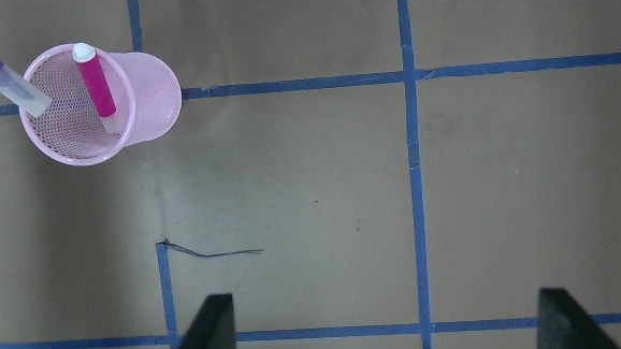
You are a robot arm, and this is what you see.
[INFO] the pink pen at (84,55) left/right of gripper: Left.
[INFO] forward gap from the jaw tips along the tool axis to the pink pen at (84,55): 20.1 cm.
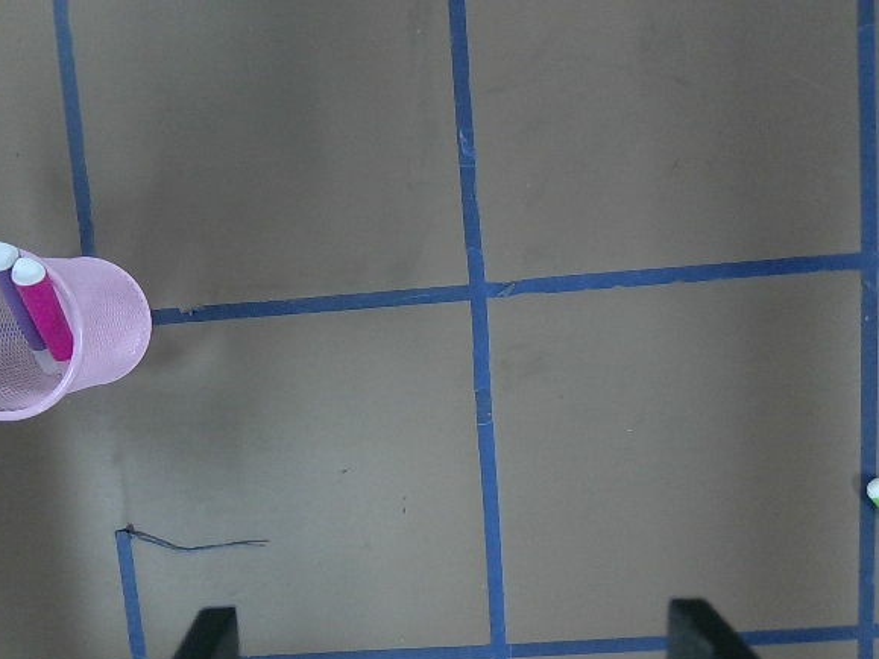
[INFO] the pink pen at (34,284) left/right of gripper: Left.
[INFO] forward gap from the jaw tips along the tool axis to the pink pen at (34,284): 20.0 cm.
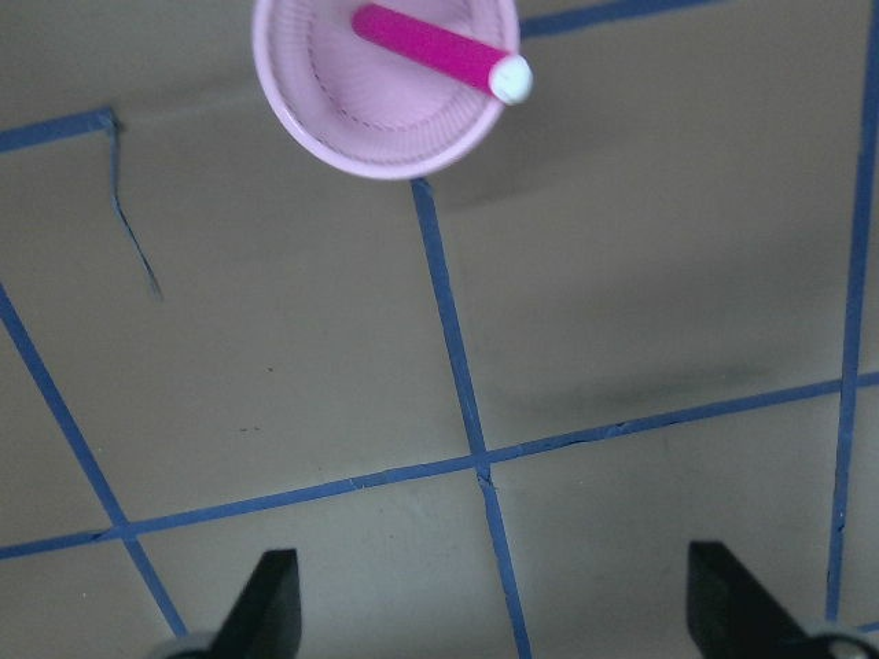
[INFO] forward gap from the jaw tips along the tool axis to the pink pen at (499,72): 6.7 cm.
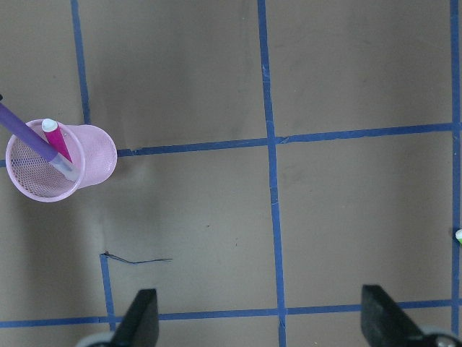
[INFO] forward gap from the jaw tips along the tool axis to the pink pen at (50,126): 19.8 cm.
